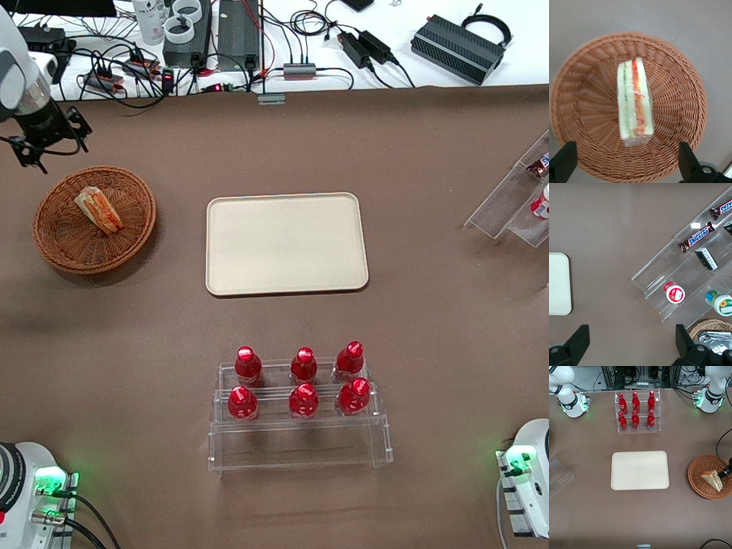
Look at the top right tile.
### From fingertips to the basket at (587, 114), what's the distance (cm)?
22.4 centimetres, roughly.

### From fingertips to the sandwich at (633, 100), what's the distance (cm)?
11.0 centimetres, roughly.

